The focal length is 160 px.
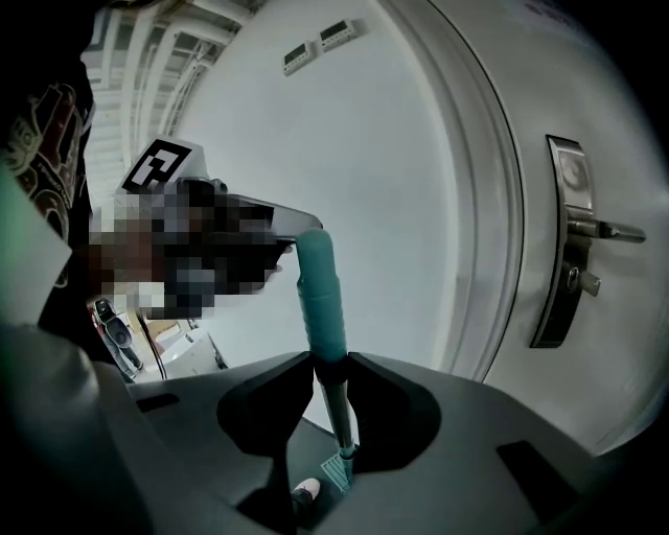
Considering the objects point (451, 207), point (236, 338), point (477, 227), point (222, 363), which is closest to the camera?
point (477, 227)

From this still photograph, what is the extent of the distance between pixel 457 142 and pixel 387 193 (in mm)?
126

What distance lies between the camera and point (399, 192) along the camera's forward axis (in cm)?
22.3

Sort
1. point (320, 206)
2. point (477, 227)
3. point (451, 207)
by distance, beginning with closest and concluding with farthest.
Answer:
point (477, 227)
point (451, 207)
point (320, 206)

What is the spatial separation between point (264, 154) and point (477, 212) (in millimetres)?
459

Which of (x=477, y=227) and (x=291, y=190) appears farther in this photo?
(x=291, y=190)

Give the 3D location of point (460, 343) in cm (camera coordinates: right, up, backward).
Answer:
(21.9, -12.9, -21.7)

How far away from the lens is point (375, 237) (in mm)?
264

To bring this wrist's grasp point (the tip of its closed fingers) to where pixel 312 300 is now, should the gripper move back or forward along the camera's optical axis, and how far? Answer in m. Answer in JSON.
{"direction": "back", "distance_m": 0.022}

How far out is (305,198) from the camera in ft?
1.025

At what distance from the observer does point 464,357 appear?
221 millimetres

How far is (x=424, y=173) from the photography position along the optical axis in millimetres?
195

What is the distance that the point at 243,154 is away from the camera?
14.69 inches

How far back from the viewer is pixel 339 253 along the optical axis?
310mm

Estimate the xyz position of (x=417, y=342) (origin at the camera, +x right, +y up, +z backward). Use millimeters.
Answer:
(164, -144, -274)

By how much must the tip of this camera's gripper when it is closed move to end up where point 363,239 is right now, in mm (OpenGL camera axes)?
(58, 106, -171)

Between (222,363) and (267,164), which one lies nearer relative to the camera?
(267,164)

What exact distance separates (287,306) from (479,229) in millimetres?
473

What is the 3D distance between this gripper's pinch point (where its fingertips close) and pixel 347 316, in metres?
0.244

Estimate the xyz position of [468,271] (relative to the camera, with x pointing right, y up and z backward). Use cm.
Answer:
(18.9, -0.3, -18.3)

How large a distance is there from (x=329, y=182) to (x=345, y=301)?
9.56 inches

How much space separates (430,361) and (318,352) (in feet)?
1.001

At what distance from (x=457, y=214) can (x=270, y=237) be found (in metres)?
0.229

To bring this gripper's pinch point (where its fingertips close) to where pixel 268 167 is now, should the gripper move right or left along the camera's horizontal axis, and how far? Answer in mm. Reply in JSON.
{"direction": "left", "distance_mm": 160}

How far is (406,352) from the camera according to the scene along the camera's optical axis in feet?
0.962

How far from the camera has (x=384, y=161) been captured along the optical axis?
21.9 cm

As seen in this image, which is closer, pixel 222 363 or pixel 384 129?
pixel 384 129
